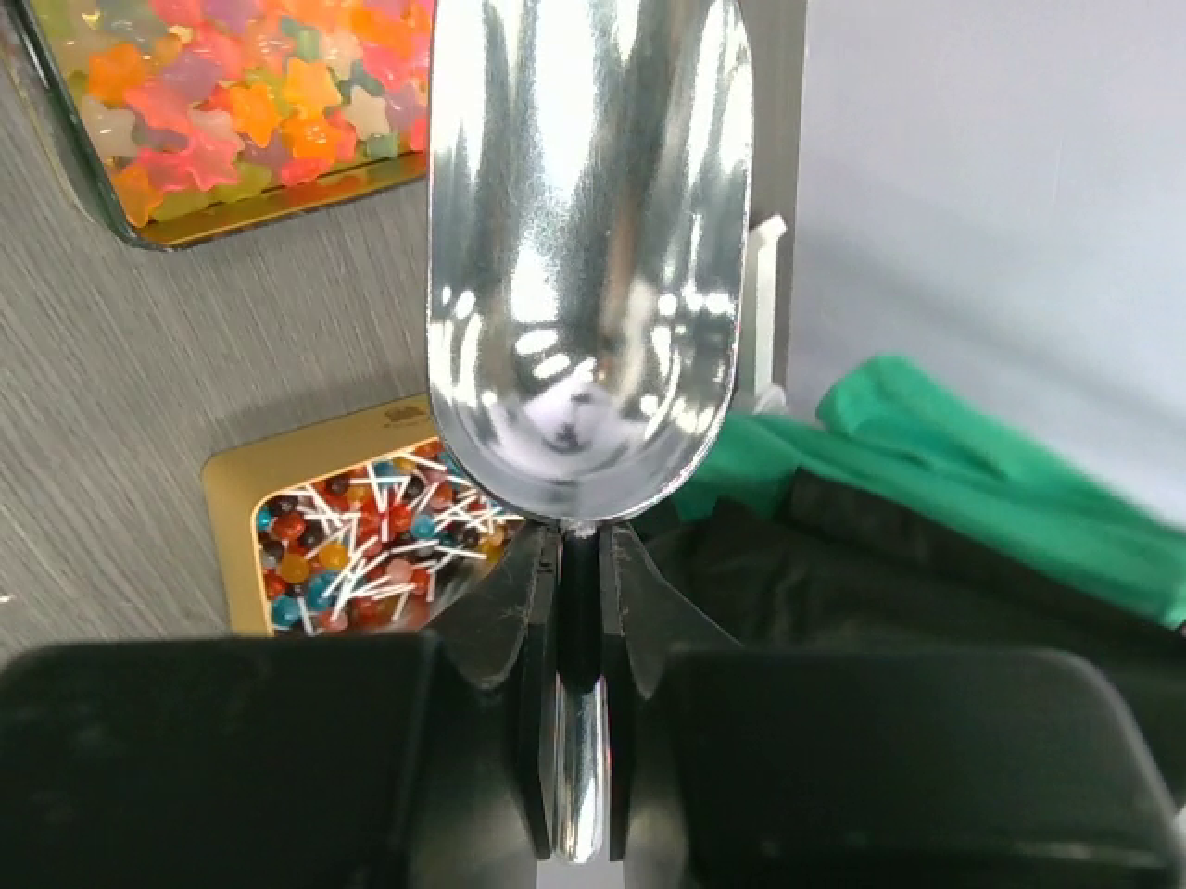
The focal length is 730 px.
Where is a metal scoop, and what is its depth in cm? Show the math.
Location: (590, 158)
Edge pixels: (440, 428), (716, 431)
Size in the image = sqrt((716 - 440)^2 + (431 - 428)^2) = 276 px
Real size: about 5.1 cm
Depth = focal length * real size / size in the image = 730 * 5.1 / 276 = 13.5 cm
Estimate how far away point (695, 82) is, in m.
0.128
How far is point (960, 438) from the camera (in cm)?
40.1
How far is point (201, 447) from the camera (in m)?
0.316
